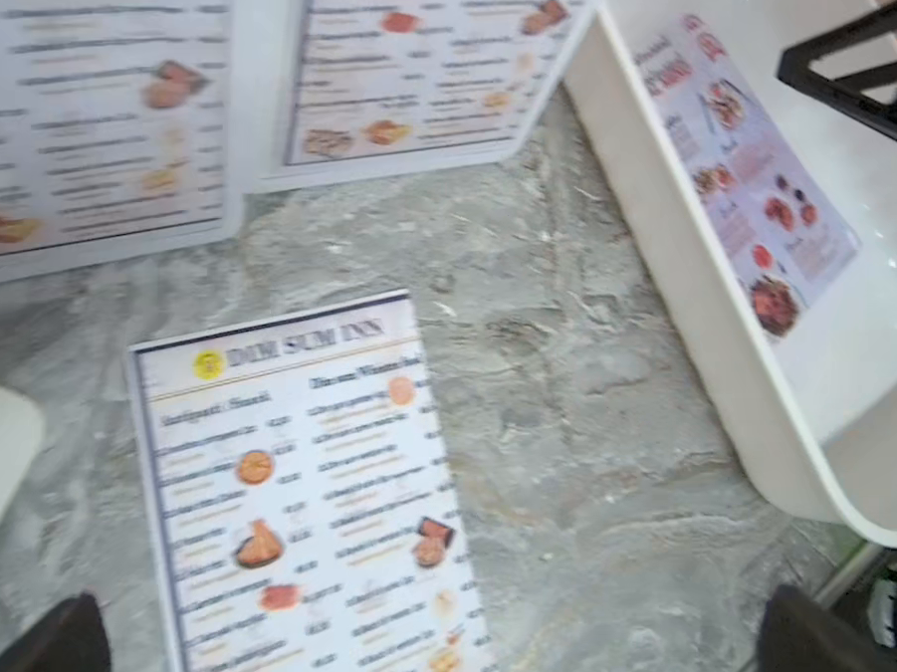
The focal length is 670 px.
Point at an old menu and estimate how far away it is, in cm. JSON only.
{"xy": [336, 671], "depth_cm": 29.5}
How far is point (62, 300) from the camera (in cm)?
29.8
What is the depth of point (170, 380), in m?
0.302
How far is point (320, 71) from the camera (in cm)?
28.4
